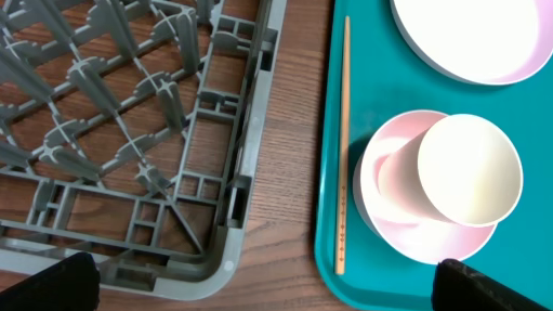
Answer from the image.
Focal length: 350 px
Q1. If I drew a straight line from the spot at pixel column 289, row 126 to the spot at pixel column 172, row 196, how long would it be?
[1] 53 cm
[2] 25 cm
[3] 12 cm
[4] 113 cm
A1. 3

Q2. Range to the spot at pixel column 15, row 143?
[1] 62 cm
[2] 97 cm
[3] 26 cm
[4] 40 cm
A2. 3

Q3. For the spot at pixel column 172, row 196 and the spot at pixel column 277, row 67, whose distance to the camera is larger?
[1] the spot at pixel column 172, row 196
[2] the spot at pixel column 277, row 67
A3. 2

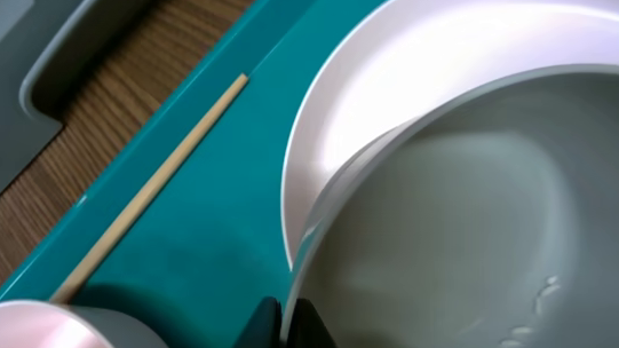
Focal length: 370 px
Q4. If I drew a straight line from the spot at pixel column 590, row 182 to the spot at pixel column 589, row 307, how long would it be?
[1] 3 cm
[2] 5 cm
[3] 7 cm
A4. 2

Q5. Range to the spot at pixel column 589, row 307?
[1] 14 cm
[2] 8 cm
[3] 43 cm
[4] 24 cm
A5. 1

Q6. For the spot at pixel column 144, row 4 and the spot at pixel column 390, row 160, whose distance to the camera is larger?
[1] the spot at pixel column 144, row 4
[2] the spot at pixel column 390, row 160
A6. 1

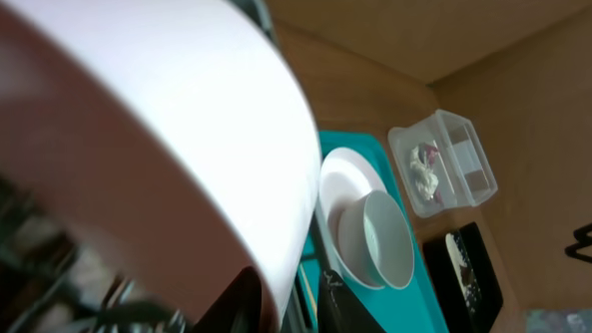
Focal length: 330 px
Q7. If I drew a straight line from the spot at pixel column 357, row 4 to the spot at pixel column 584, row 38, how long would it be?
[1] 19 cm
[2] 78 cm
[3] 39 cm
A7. 2

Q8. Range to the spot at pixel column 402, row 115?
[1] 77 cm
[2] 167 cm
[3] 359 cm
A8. 1

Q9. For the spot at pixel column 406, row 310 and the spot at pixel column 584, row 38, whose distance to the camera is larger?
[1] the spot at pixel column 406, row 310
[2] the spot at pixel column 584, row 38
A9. 2

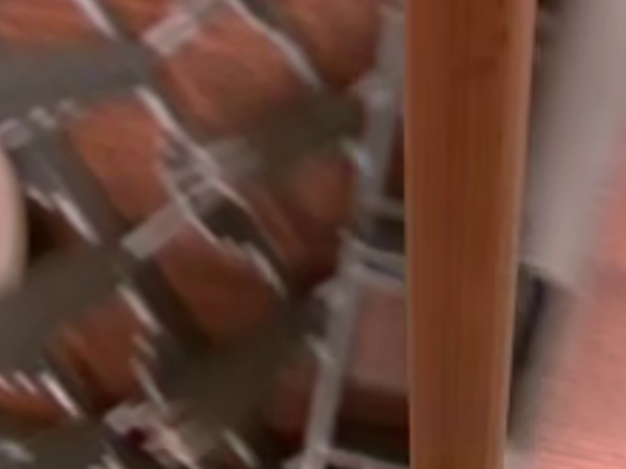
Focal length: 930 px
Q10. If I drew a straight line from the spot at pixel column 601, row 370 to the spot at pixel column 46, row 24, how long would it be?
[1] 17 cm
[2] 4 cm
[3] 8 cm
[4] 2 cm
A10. 1

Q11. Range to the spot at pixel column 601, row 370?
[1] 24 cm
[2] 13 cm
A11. 1

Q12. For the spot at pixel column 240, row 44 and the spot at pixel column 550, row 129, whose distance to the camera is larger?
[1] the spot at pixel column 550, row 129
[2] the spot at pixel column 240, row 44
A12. 2

